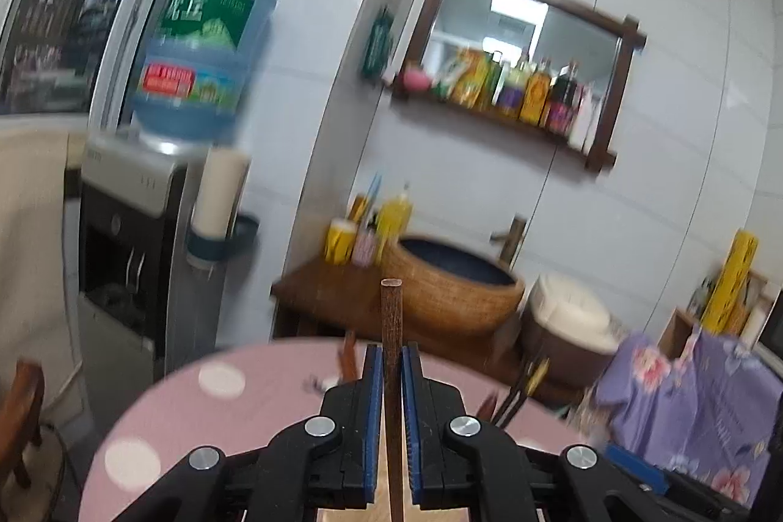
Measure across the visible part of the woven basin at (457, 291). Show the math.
True size ≈ 34.3 cm
Edges: (381, 267), (516, 308)
Size in pixels = √((516 - 381)² + (308 - 267)²) = 141 px
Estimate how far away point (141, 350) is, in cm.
70.3
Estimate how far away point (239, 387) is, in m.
0.491
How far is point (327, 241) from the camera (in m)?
1.113
